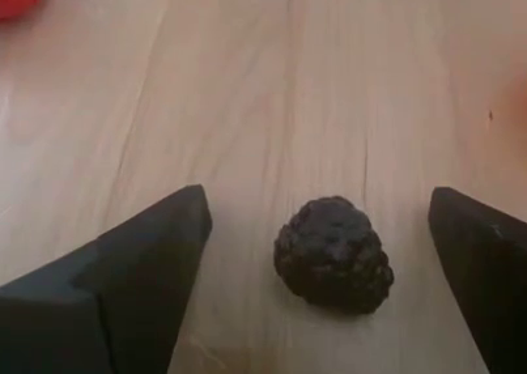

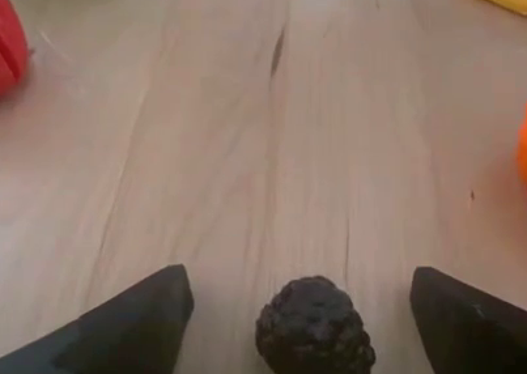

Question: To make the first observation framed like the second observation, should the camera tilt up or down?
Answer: Up

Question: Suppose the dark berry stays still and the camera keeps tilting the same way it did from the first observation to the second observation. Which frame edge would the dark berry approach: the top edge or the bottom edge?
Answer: The bottom edge

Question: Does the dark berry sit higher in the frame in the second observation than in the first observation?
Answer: No

